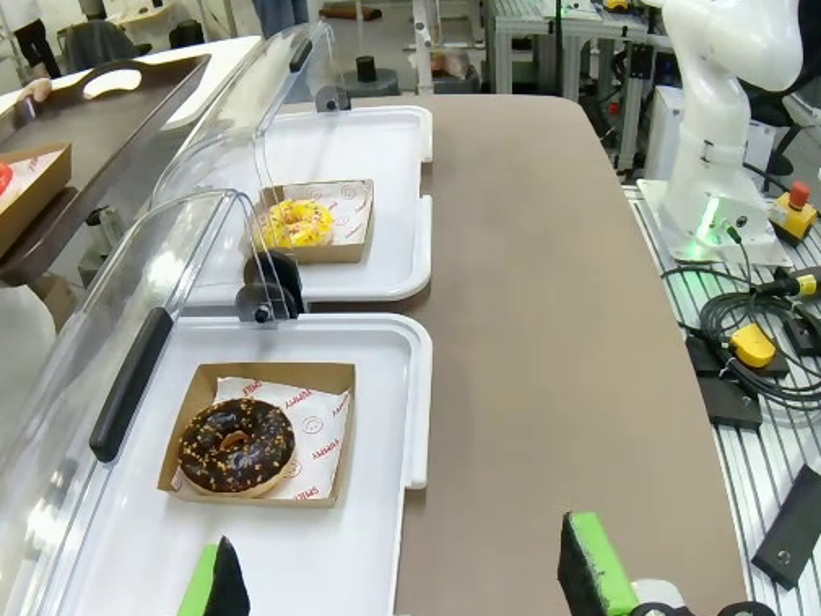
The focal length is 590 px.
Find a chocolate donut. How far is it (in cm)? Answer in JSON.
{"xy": [238, 442], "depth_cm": 45.2}
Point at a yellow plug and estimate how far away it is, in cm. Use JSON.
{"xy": [750, 343], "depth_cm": 63.3}
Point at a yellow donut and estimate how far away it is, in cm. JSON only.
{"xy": [295, 223], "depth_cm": 65.2}
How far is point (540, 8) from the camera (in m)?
2.035
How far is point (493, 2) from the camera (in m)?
2.093
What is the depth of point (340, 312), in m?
0.549
